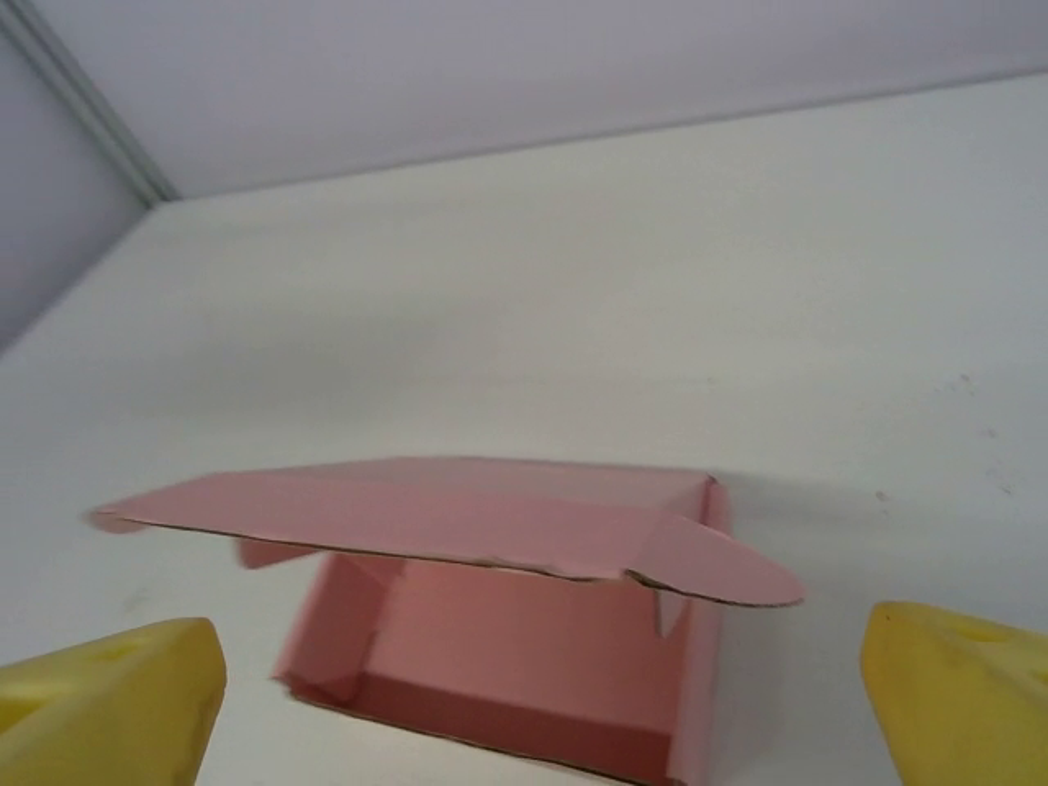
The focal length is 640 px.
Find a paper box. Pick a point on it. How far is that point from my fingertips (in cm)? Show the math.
Where the fingertips would meet: at (534, 635), depth ≈ 9.4 cm
Paper box: at (514, 606), depth ≈ 26.9 cm
Ahead = object depth - fingertip depth = 26.9 - 9.4 = 17.5 cm
Right of the fingertips ≈ -0.6 cm
Down from the fingertips ≈ 5.5 cm
Straight-line distance = √(ahead² + right² + down²) = √(17.5² + (-0.6)² + 5.5²) = 18.4 cm
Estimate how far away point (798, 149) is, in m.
0.429
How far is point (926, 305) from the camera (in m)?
0.313
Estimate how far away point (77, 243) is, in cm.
66.0
